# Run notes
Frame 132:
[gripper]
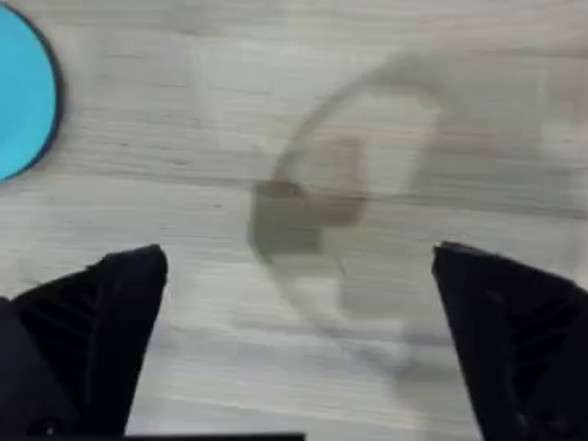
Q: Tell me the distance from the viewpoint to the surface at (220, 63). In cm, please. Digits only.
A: 35.5
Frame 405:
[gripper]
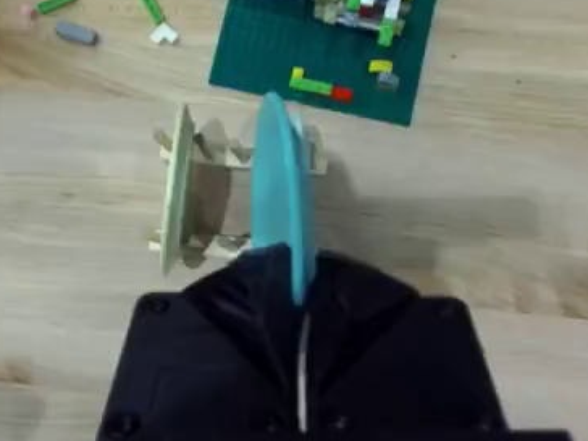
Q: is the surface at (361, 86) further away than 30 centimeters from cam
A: Yes.
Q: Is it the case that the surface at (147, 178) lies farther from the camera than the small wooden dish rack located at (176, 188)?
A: Yes.
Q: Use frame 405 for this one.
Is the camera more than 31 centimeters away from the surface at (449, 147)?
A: Yes.
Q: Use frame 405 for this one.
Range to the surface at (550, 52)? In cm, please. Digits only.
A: 45.8
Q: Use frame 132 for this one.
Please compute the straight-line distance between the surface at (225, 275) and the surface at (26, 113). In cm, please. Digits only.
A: 15.9
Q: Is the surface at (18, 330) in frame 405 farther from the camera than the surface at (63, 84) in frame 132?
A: Yes.
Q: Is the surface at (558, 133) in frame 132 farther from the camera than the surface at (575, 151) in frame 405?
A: No.
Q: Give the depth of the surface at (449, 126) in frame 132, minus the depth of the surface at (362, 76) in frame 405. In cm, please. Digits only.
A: -11.1
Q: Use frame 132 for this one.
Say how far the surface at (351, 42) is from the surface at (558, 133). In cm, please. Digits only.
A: 13.0
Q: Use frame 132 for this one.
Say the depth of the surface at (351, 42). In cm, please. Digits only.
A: 34.4
